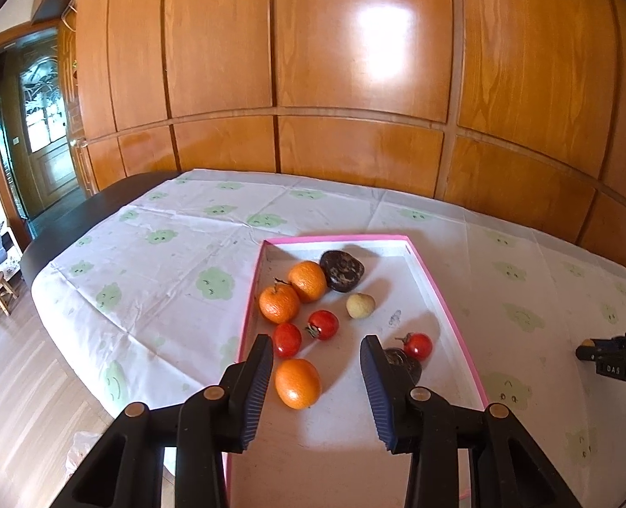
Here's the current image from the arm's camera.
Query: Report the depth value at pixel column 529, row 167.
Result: 40 cm
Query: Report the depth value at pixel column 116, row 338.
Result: 24 cm
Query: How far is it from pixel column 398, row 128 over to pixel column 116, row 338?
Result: 59 cm
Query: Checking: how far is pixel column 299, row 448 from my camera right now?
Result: 16 cm
